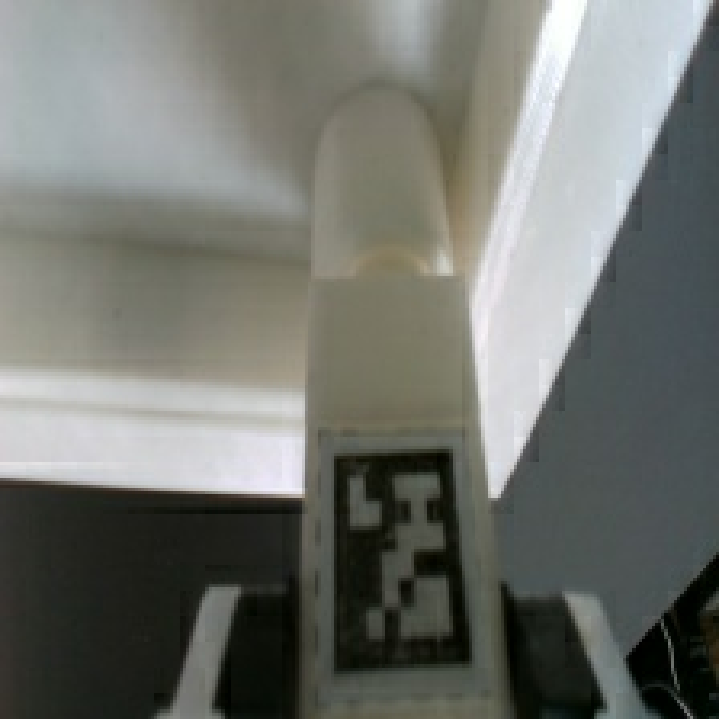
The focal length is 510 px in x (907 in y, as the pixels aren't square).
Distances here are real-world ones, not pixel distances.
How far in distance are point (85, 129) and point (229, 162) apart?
33 mm

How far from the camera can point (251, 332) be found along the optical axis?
13.2cm

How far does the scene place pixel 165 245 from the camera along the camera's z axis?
0.137 meters

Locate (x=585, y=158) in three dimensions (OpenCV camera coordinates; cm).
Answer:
(4.2, -2.1, 9.8)

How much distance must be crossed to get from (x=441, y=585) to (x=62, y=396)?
10.0 cm

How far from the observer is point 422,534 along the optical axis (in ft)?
0.237

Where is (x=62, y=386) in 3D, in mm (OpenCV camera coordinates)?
(-73, 4, 122)

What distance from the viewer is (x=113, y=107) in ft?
0.389

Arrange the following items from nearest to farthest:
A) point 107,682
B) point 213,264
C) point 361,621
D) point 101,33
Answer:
point 361,621 → point 101,33 → point 213,264 → point 107,682

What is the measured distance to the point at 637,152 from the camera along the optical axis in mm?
98

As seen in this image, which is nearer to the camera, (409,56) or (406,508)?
(406,508)

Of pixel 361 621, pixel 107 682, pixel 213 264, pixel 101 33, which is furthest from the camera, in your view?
pixel 107 682

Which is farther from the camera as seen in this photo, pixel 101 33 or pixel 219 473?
pixel 219 473

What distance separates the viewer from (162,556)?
0.735 ft

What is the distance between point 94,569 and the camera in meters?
0.227

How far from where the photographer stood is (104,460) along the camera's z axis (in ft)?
0.443

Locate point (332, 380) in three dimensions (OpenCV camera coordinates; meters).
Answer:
(-0.005, 0.002, 0.080)

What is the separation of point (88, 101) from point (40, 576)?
16.3 centimetres

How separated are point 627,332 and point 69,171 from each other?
0.167 metres

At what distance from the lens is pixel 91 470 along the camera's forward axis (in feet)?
0.447

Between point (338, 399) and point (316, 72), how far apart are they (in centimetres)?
5.6

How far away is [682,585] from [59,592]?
309 mm
